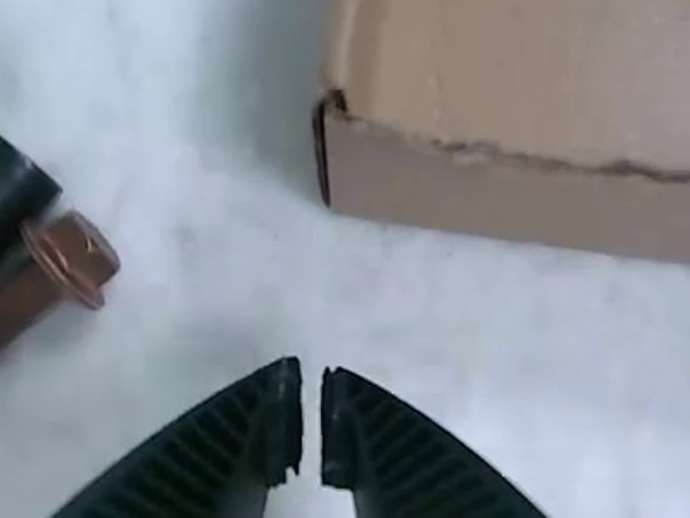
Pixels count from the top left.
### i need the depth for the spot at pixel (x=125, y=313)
153 mm

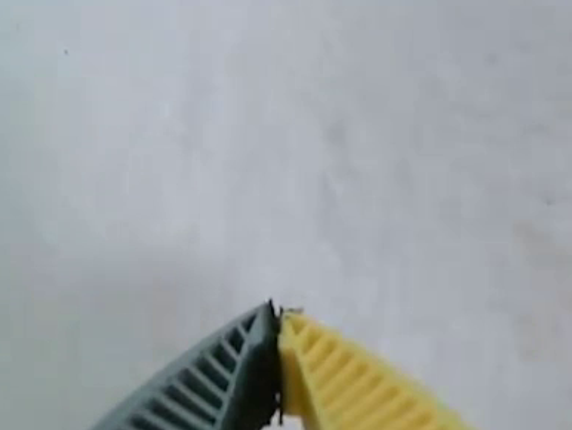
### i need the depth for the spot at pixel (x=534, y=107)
198 mm

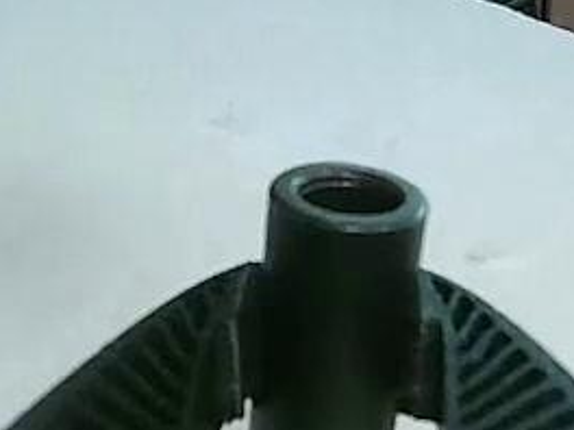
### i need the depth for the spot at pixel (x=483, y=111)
447 mm

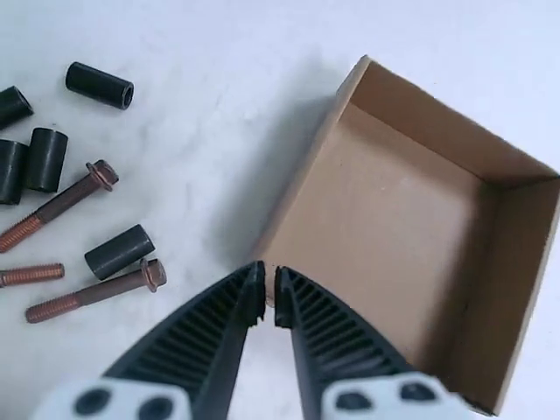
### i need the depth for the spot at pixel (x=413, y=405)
73 mm

